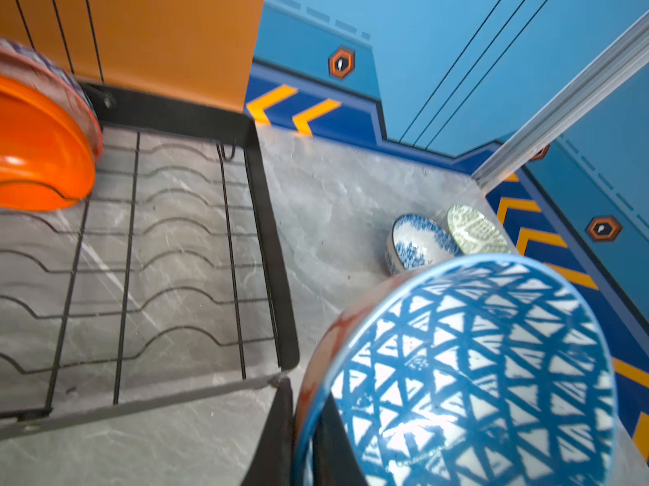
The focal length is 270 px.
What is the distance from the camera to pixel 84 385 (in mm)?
194

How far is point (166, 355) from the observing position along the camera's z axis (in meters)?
0.226

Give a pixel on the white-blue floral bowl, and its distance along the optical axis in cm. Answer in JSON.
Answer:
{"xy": [417, 244], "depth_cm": 41.3}

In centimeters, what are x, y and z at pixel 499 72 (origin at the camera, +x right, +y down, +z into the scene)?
(30.7, -28.3, 50.4)

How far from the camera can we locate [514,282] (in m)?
0.096

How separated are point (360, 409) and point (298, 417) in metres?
0.060

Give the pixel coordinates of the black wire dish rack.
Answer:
(261, 211)

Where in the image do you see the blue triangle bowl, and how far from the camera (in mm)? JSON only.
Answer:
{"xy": [472, 369], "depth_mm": 128}

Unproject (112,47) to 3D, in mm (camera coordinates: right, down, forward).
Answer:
(-290, -250, 346)

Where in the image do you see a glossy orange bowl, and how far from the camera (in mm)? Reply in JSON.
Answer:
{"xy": [8, 139], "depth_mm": 196}

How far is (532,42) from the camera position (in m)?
0.471

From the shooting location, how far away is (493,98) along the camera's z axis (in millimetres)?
546

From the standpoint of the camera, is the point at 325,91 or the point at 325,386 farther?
the point at 325,91

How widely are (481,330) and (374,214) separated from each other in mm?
334

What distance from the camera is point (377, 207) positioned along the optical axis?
1.505 ft

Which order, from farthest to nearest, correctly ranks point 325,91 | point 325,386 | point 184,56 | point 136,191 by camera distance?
point 325,91 > point 184,56 > point 136,191 > point 325,386

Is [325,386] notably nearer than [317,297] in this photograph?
Yes

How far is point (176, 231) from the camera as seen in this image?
28.5 cm

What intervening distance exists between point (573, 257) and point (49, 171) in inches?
31.22

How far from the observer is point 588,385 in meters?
0.105

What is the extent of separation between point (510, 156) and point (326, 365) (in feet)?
2.421
